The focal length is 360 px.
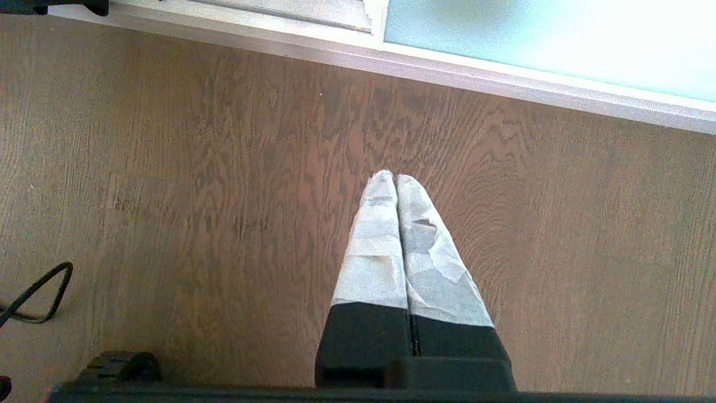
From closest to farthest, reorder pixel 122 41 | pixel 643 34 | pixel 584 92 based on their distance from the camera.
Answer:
pixel 643 34 < pixel 584 92 < pixel 122 41

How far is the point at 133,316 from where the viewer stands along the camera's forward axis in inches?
21.26

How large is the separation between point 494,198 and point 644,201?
23.0 cm

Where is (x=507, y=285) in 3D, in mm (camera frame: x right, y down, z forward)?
(222, 121, 543)

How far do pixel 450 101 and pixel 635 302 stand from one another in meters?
0.420

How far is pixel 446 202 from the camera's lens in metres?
0.534

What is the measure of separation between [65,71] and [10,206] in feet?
0.715

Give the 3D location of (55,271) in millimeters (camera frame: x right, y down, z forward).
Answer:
(-463, 100, 534)

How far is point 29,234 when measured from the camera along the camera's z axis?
53.2 cm

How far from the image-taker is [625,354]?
554 mm

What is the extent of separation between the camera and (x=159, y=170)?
530 mm

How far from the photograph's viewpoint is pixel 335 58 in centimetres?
50.8

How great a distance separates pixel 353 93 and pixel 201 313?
40.1 cm

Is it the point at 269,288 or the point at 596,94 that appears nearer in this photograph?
the point at 596,94

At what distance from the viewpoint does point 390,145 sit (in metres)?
0.529

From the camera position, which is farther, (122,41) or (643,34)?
(122,41)

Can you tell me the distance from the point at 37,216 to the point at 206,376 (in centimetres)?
35.1

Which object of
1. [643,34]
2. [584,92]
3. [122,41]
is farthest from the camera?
[122,41]

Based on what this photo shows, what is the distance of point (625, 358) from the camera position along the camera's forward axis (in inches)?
21.85

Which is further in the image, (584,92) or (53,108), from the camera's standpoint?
(53,108)

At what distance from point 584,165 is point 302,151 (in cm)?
42.1

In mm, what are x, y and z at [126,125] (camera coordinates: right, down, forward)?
(-349, -119, 526)

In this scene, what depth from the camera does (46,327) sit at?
21.22 inches
